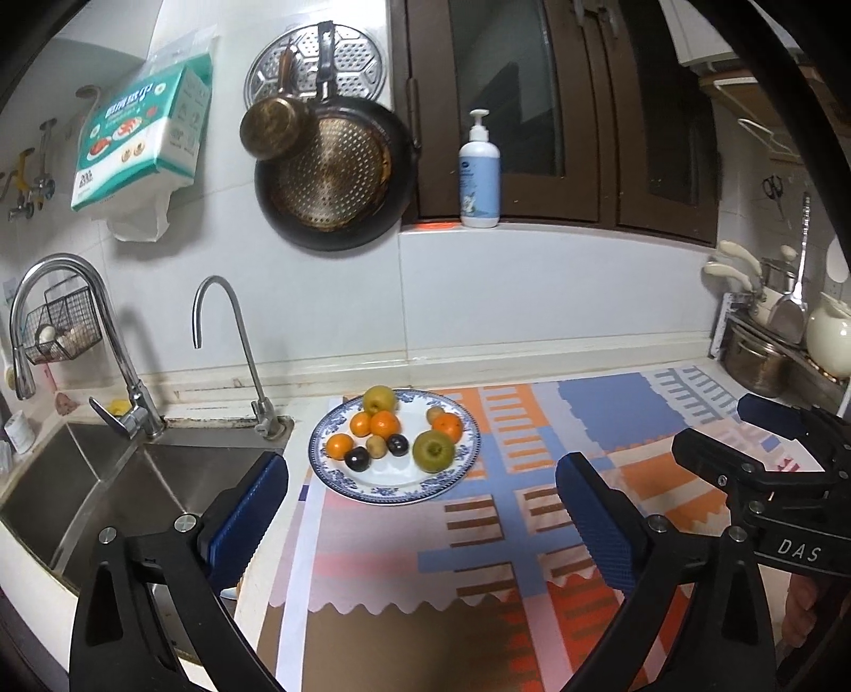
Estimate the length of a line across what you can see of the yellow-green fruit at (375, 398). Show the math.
Real size ≈ 4.5 cm
Edges: (363, 398), (396, 398)
Apparent size = 396 - 363 = 33 px
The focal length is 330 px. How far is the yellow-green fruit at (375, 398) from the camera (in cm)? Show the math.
Distance from the camera = focal length × real size / apparent size = 330 × 4.5 / 33 = 45.0 cm
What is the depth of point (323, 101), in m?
0.308
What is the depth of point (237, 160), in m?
0.354
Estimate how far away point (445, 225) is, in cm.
46.2
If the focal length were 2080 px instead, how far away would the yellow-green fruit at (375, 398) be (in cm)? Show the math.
Distance from the camera = focal length × real size / apparent size = 2080 × 4.5 / 33 = 283.6 cm
